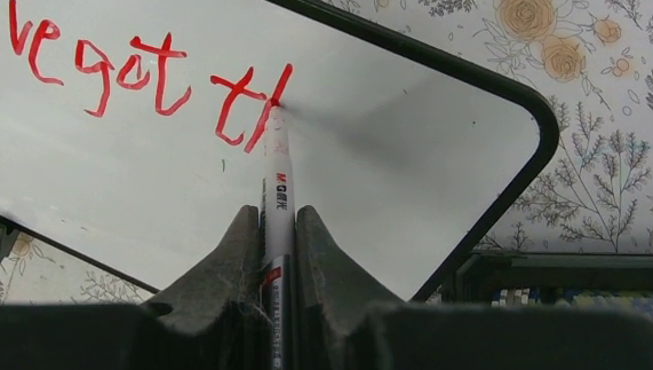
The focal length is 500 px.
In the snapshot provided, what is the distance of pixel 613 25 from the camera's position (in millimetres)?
357

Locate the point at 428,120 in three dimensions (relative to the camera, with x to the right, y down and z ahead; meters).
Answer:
(0.035, -0.022, 0.175)

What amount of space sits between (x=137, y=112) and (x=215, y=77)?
4.6 cm

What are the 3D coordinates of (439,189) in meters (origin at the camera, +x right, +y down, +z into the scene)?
(0.043, 0.002, 0.193)

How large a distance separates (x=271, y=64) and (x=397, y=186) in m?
0.068

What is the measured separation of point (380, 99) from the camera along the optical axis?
0.571 feet

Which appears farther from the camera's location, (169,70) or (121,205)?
(121,205)

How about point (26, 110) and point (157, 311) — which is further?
point (26, 110)

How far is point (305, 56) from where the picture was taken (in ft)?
0.560

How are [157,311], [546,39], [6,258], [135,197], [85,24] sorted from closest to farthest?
1. [157,311]
2. [85,24]
3. [135,197]
4. [6,258]
5. [546,39]

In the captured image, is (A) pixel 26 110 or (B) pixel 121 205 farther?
(B) pixel 121 205

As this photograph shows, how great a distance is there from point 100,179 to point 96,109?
4.6 centimetres

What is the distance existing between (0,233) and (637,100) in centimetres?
43.2

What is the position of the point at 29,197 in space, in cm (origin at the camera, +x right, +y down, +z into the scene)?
(-17.1, 0.8, 27.0)

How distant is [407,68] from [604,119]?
0.821 ft

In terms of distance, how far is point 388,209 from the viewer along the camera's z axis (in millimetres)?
207

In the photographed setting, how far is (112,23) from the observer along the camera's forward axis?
0.180 meters

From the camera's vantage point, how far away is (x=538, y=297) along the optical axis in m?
0.296

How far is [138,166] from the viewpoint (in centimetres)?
22.9

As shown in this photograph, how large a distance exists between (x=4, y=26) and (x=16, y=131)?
6.1 centimetres

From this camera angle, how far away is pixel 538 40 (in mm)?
352

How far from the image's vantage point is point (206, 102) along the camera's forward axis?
0.638 ft

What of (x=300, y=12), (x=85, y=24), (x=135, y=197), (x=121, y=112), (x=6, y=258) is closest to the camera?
(x=300, y=12)
